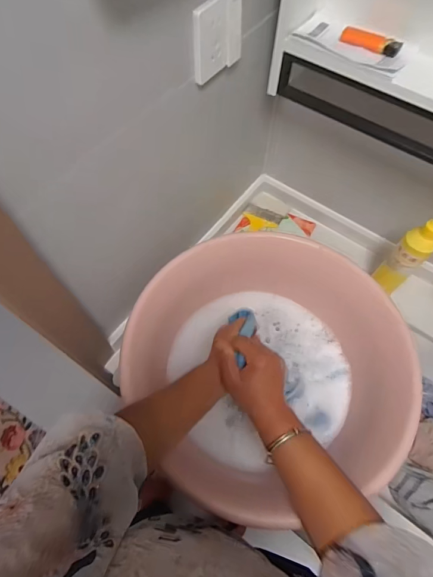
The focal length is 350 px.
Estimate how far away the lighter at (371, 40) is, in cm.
48.3
